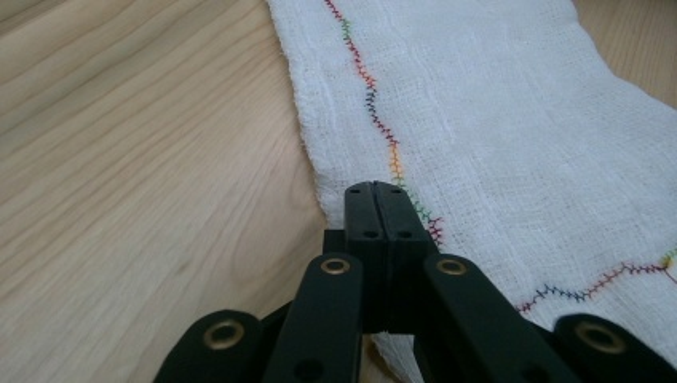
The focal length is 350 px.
The camera depth at point column 352, row 66 is 13.3 cm.
The camera depth at point column 39, row 31 is 13.5 cm.
The camera depth at point column 259, row 252 is 10.8 cm.
The camera depth at point column 633, row 56 is 17.7 cm.
